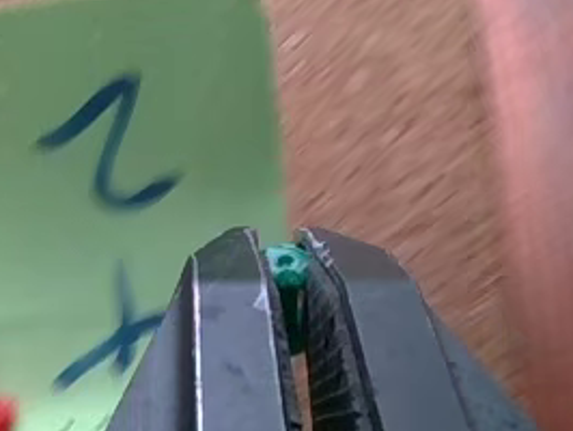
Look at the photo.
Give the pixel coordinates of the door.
not in frame
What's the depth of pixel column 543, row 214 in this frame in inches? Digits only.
4.9
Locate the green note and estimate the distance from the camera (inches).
column 115, row 227, 5.1 inches
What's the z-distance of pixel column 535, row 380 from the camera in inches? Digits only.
4.2
